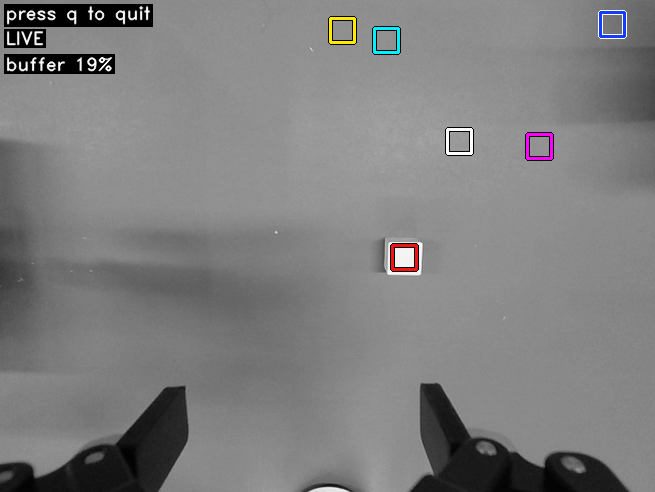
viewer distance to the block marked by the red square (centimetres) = 57.3
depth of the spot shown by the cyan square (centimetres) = 56.2
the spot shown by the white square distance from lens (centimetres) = 58.5
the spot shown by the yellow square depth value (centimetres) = 56.2
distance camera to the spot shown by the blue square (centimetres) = 54.5
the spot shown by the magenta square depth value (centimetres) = 58.1
